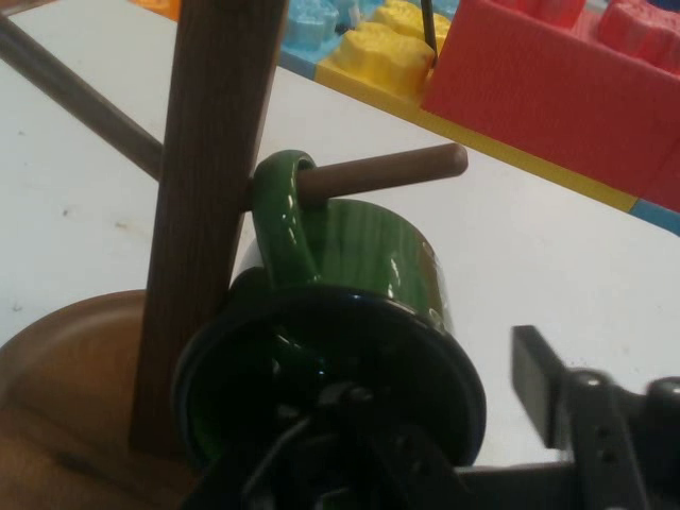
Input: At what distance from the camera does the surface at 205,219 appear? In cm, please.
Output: 17.8 centimeters.
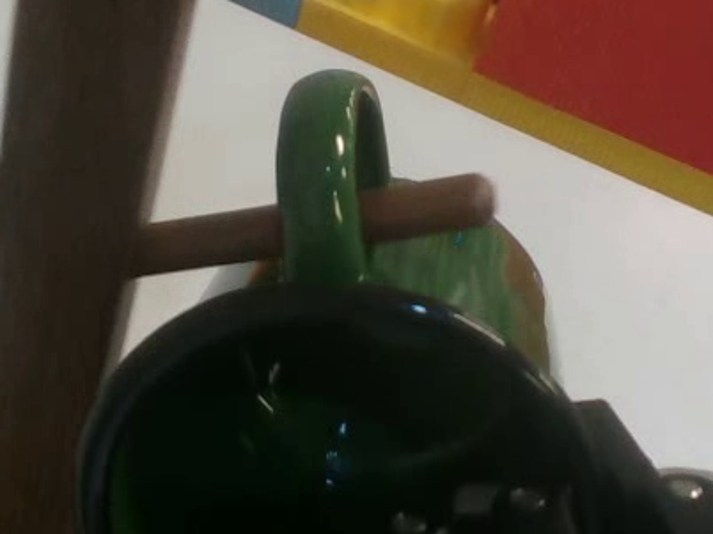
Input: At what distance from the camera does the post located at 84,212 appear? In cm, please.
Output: 17.4 centimeters.
